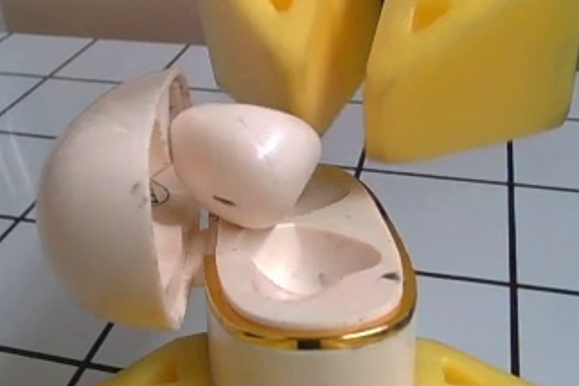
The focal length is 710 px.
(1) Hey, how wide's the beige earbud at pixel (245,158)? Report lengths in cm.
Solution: ~1.7 centimeters
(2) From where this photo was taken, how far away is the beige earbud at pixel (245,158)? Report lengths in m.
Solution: ~0.079 meters
